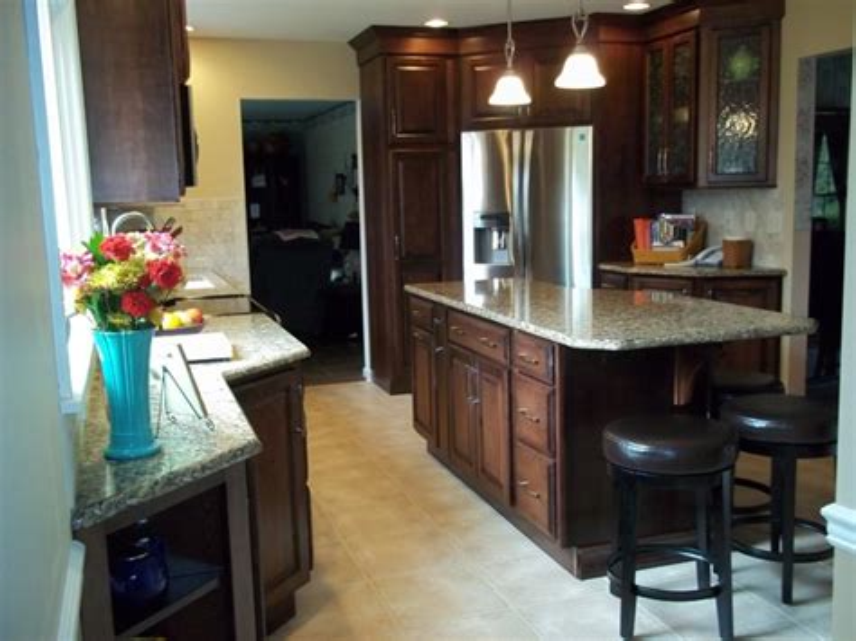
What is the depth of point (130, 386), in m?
1.76
